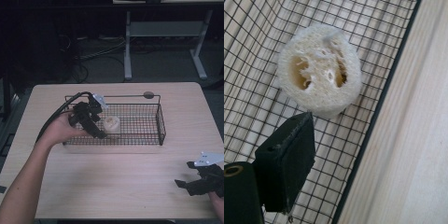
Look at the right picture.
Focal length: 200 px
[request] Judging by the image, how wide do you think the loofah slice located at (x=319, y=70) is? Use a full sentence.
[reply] The span of the loofah slice located at (x=319, y=70) from edge to edge is 6cm.
